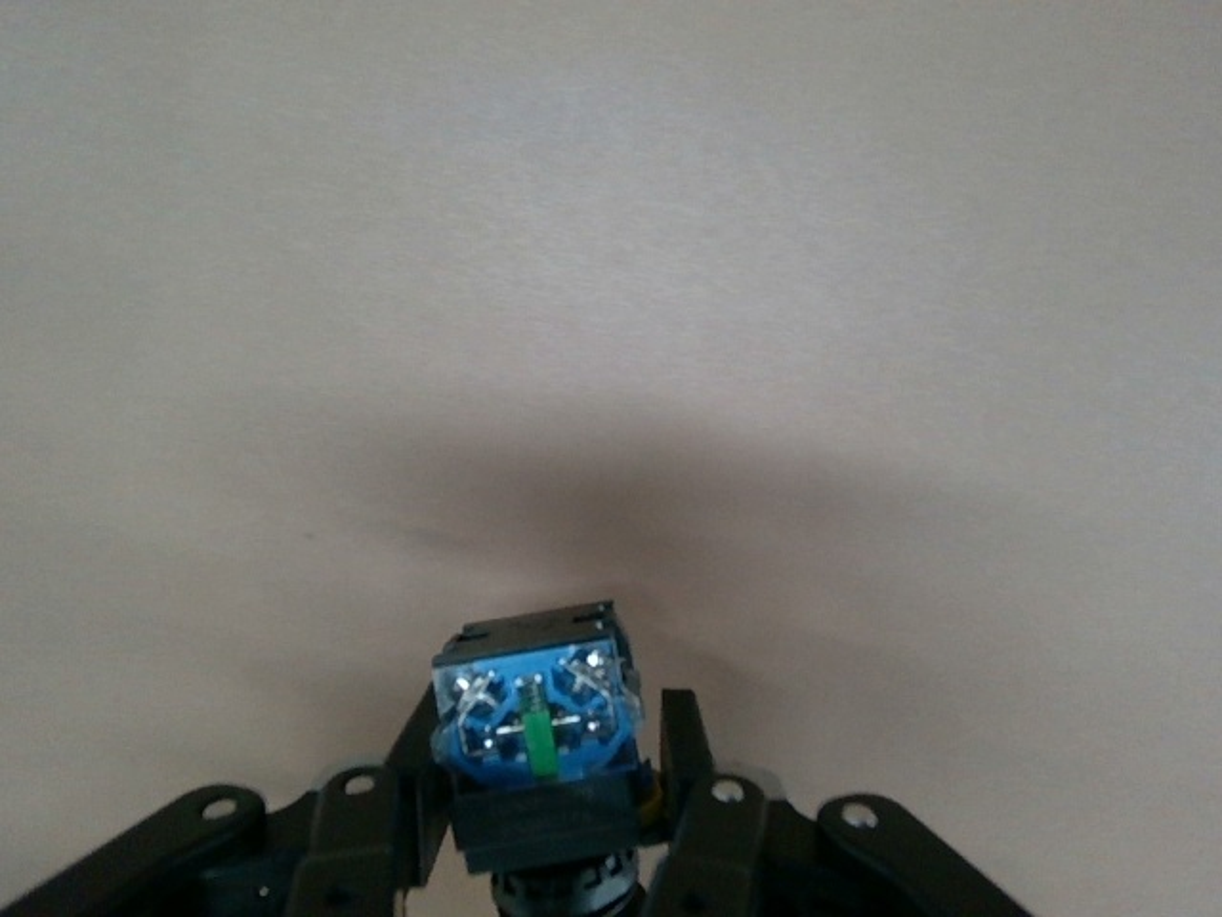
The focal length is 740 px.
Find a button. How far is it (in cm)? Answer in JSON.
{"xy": [537, 719], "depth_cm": 12.6}
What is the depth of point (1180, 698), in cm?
19.3
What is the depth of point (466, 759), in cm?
12.8
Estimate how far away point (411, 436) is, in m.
0.19
